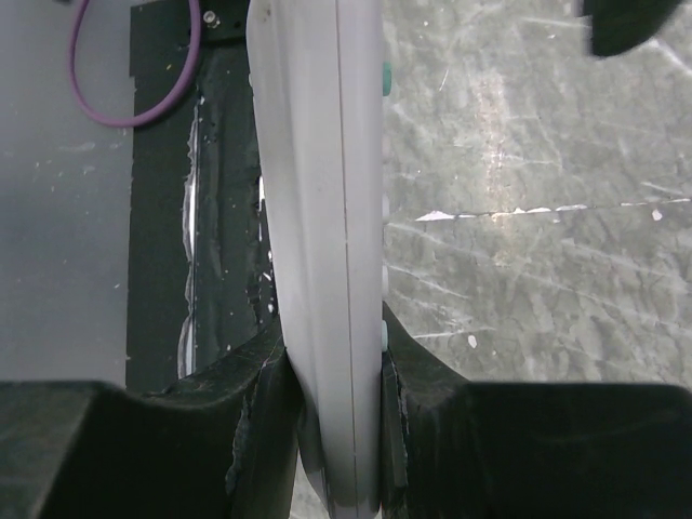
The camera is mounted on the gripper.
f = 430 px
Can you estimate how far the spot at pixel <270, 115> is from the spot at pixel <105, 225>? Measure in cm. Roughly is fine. 33
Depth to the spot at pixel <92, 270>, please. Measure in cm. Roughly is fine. 33
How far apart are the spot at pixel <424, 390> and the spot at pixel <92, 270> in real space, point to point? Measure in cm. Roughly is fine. 34
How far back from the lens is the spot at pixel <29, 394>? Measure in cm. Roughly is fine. 3
